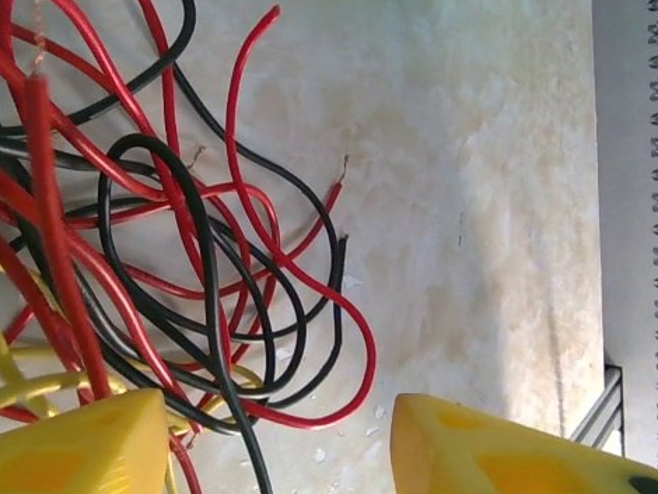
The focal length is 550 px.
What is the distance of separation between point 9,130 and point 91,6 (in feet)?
0.165

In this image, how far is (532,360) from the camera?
45.4 centimetres

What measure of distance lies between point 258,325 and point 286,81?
9.8cm

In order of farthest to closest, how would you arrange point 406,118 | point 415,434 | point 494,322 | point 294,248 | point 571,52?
point 571,52 > point 494,322 > point 406,118 > point 294,248 > point 415,434

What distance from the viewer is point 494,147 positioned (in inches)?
15.20

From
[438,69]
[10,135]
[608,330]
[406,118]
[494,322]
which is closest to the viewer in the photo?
[10,135]

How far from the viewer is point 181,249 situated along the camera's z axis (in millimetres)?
184

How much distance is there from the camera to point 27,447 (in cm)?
7.0

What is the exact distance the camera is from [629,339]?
671mm

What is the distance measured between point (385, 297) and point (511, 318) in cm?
17.1

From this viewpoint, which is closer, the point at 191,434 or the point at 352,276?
the point at 191,434

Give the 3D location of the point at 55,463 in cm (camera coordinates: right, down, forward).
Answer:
(-3.6, 2.9, 7.0)

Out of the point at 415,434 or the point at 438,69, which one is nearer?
the point at 415,434

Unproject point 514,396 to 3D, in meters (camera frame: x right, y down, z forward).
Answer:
(0.136, 0.110, 0.426)

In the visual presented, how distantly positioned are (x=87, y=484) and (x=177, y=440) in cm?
11.5

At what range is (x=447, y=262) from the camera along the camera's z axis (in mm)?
336

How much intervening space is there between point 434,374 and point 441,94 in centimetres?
16.3

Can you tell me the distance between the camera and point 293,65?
22.5cm

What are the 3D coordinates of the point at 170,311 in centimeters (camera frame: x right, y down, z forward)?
(-4.9, 2.0, 16.7)

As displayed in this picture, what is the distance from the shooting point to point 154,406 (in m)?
0.084

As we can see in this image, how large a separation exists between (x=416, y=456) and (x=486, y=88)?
1.097ft

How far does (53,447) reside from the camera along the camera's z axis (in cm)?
7.0
